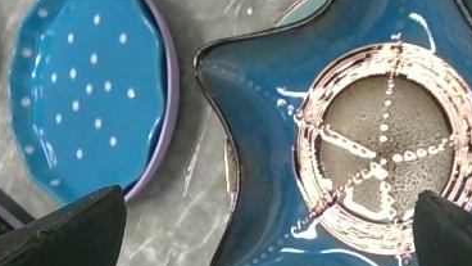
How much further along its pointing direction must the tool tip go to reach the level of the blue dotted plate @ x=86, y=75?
approx. 23.1 centimetres

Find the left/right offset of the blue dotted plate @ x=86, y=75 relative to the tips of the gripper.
left 16.3 centimetres

